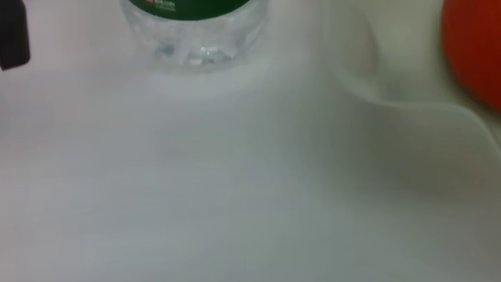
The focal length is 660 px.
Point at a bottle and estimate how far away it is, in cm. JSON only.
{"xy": [193, 20], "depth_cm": 24.6}
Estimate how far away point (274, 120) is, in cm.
26.3
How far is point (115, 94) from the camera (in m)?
0.27
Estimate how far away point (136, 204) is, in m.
0.24
